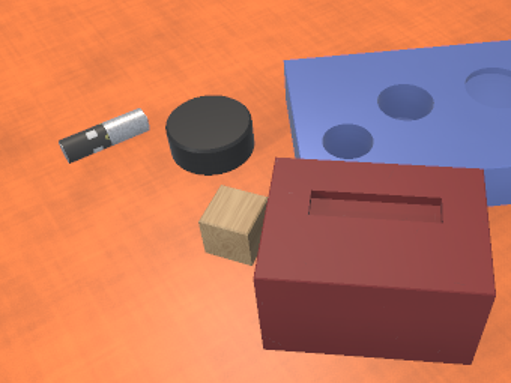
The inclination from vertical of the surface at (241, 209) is 90°.
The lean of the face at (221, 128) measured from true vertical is 90°.
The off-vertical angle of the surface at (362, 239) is 90°.
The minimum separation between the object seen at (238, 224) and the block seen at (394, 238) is 0.6 cm.
